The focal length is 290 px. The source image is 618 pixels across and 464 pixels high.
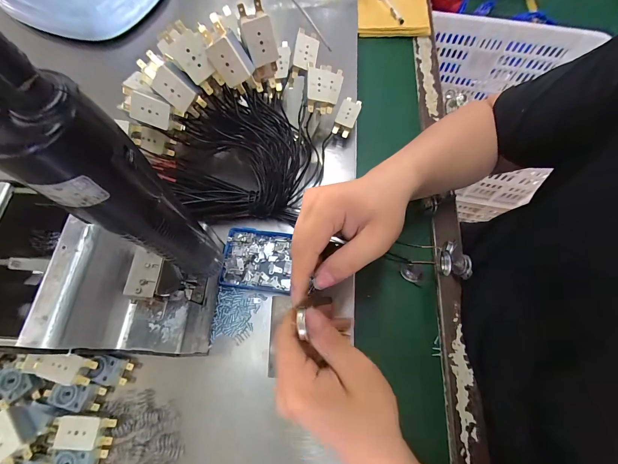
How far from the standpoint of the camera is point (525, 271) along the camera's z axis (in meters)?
0.327

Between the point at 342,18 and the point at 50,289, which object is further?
the point at 342,18

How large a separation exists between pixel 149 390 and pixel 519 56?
1.165m

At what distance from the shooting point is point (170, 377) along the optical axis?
0.311 meters

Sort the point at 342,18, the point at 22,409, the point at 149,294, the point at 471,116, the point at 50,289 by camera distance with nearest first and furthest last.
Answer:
the point at 50,289
the point at 149,294
the point at 22,409
the point at 471,116
the point at 342,18

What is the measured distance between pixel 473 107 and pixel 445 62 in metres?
0.689

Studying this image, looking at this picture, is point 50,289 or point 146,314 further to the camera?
point 146,314

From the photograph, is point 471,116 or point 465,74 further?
point 465,74

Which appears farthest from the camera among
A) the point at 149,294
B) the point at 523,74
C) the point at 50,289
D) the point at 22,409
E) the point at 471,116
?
the point at 523,74

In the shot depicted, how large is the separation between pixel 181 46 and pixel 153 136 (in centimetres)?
13.0

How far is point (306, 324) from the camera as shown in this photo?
218 mm

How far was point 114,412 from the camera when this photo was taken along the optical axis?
0.973 ft

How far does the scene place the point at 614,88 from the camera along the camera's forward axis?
251 mm

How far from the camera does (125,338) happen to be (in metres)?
0.254

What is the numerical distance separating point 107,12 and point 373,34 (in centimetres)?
45.2

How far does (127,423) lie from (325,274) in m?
0.259

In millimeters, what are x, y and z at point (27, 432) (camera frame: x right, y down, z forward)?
(-261, 185, 271)

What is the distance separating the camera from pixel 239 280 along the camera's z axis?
0.342 meters

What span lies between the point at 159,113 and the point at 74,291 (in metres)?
0.183

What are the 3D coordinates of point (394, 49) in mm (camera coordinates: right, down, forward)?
(157, -334, 538)

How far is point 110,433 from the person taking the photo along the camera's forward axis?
288mm

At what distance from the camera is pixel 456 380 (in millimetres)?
324

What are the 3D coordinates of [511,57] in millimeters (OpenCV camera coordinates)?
(593, -511, 859)
